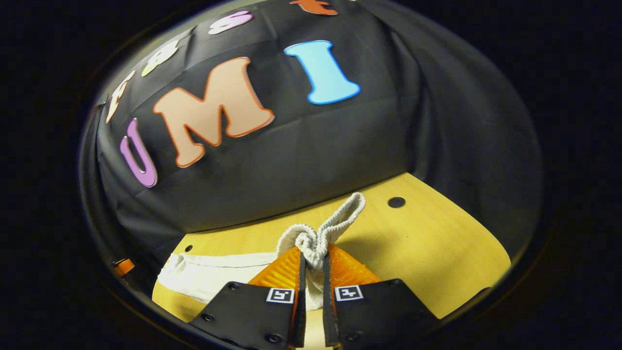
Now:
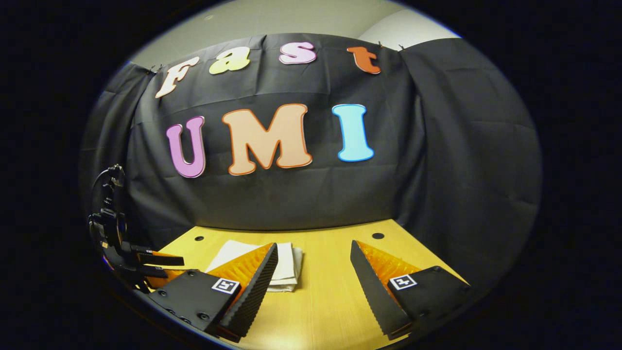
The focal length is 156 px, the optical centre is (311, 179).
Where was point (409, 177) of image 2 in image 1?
[415, 114]
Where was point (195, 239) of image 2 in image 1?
[185, 250]
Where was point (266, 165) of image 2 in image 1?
[215, 141]
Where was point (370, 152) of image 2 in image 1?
[354, 87]
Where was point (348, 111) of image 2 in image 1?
[307, 48]
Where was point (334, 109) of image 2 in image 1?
[287, 50]
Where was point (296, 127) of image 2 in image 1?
[239, 82]
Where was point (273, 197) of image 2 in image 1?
[241, 179]
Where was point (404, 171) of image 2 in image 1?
[407, 107]
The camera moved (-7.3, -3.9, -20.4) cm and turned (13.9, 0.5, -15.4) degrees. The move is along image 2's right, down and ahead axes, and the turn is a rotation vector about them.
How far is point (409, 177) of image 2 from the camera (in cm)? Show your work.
Match in image 1: (415, 114)
Lens distortion: too large to triangulate
Estimated depth: about 69.0 cm
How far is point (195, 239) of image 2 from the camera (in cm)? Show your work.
Match in image 1: (185, 250)
Lens distortion: too large to triangulate
Estimated depth: about 54.6 cm
